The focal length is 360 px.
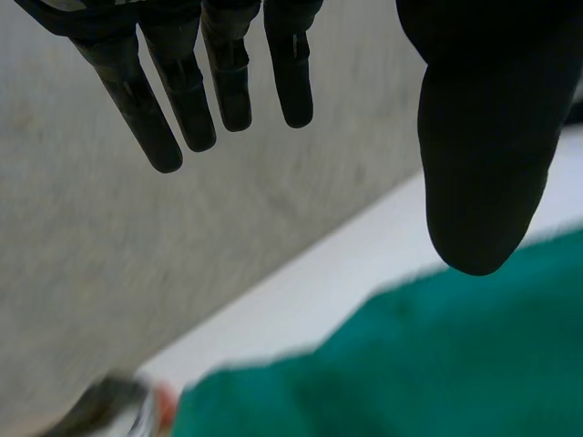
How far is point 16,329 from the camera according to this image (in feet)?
1.669

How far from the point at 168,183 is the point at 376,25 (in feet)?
1.775

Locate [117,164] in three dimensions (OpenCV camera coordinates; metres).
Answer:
(-0.275, -0.090, 0.558)

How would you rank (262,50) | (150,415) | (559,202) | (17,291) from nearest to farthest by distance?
(150,415), (559,202), (17,291), (262,50)

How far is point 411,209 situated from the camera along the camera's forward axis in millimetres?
593

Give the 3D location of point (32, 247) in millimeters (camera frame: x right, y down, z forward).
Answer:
(-378, 37, 515)

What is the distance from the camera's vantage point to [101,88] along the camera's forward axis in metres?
0.549

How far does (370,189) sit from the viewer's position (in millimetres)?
743

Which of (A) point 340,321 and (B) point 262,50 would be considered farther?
(B) point 262,50

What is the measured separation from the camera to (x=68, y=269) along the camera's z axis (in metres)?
0.533

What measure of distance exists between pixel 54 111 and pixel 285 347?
0.477 metres

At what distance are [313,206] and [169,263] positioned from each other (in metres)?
0.283

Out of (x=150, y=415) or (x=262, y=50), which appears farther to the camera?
(x=262, y=50)

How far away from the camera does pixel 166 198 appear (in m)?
0.587

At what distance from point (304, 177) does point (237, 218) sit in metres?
0.153

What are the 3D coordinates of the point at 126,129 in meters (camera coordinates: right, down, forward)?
(-0.263, -0.146, 0.563)

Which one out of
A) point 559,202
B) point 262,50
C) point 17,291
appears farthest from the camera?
point 262,50

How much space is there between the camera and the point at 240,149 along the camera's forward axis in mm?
636

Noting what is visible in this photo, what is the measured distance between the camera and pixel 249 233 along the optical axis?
643 mm

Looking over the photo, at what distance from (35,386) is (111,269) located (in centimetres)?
19.4

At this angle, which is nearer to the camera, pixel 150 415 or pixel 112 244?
pixel 150 415

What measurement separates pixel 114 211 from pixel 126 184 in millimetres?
47

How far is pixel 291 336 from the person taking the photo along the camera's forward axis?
0.406 m
